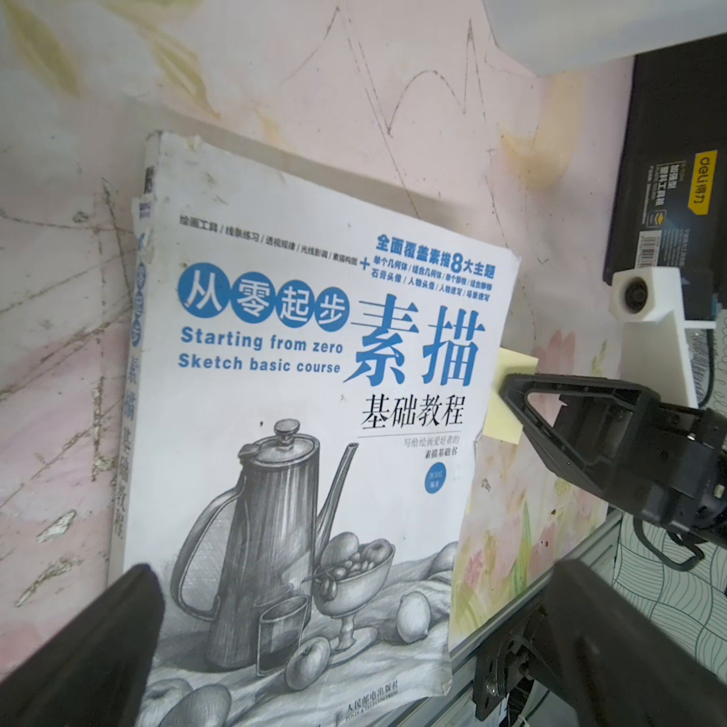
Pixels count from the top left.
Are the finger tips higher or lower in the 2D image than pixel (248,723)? Higher
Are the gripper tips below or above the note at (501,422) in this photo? Below
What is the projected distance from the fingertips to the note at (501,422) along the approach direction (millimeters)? Around 147 mm
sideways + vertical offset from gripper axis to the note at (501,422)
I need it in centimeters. Right 8.9 cm, down 6.1 cm
